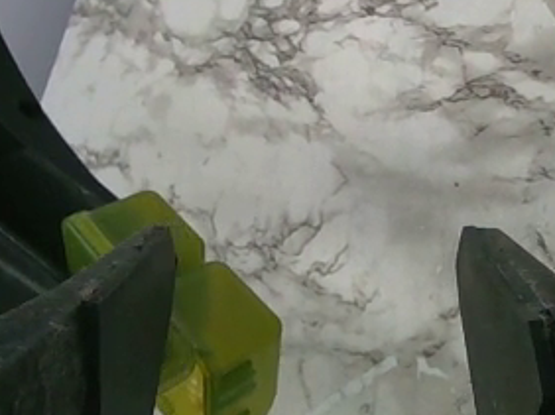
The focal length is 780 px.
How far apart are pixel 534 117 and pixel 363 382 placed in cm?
14.7

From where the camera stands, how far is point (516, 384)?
10.3 centimetres

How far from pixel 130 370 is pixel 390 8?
0.329m

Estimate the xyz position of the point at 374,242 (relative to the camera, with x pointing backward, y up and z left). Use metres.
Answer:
(-0.384, -0.017, -0.049)

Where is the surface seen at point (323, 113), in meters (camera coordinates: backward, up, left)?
(-0.432, 0.053, -0.026)

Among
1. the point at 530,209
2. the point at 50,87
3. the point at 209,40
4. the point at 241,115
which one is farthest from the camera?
the point at 50,87

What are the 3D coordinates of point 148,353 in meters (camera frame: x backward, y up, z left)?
(-0.134, -0.024, 0.021)

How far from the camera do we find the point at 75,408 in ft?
0.326

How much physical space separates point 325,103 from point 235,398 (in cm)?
28.4

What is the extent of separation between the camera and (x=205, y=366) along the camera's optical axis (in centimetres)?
16.1

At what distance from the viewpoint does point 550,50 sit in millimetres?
332

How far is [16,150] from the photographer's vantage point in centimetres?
23.6

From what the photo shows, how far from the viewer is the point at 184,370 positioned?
16.3 centimetres

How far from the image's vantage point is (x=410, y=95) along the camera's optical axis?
387 millimetres

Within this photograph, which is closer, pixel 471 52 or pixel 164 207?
pixel 164 207

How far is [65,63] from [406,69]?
39.6cm

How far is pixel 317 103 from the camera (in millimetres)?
437

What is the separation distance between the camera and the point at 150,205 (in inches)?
7.56

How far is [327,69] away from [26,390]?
371 mm

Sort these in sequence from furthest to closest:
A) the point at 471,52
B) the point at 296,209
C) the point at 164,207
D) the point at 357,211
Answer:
the point at 296,209 → the point at 357,211 → the point at 471,52 → the point at 164,207

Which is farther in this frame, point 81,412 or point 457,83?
point 457,83

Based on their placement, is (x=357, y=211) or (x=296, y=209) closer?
(x=357, y=211)

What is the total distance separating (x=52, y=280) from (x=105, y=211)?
22mm
